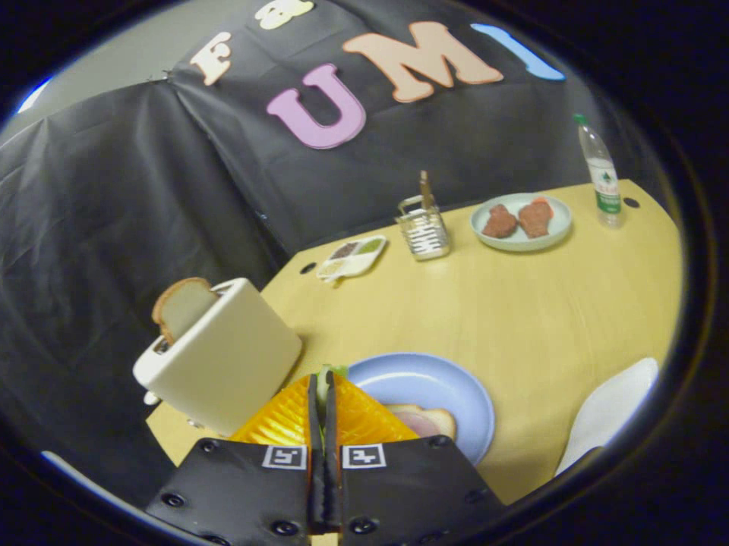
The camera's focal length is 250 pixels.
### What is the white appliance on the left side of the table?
It is a toaster.

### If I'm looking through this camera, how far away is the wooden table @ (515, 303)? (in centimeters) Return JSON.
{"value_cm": 27.3}

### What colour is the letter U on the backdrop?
The letter U is purple.

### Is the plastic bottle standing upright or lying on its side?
Standing upright

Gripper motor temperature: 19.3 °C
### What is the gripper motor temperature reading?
The gripper motor temperature is 19.3 °C.

